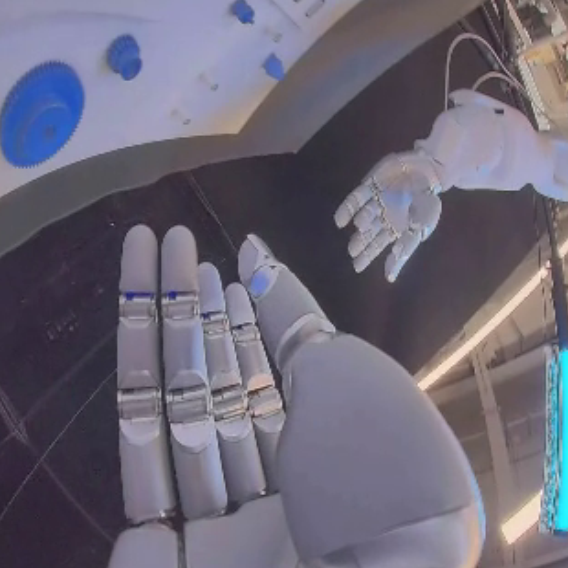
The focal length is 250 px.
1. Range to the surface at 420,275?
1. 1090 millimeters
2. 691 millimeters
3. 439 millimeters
1
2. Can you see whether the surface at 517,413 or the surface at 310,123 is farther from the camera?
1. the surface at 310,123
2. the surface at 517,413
2
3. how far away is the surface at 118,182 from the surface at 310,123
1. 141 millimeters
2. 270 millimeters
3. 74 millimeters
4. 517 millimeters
4
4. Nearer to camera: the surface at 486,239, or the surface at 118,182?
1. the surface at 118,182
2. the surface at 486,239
1
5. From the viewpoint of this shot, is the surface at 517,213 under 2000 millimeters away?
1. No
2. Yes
2
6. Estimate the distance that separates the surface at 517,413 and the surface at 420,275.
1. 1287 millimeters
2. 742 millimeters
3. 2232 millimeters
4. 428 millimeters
3
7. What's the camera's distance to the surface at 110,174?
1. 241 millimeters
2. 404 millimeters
1
